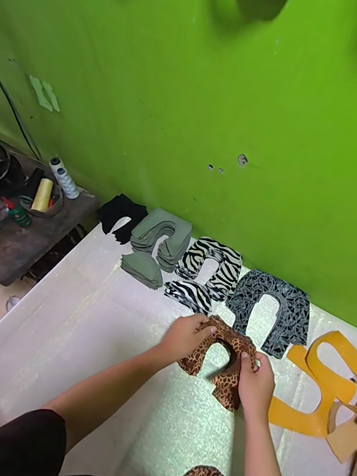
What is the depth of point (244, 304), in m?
0.589
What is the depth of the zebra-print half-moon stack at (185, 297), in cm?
61.1
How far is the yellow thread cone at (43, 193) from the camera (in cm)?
75.6
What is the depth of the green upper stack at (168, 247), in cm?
70.1
